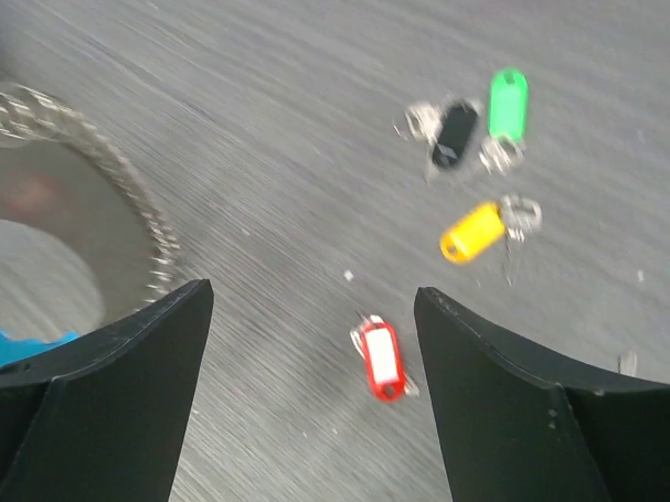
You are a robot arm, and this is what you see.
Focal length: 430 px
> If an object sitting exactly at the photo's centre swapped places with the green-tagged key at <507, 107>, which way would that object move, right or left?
right
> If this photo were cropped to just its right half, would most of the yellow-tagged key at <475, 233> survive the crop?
yes
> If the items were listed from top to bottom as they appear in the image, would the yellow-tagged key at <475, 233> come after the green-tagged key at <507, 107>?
yes
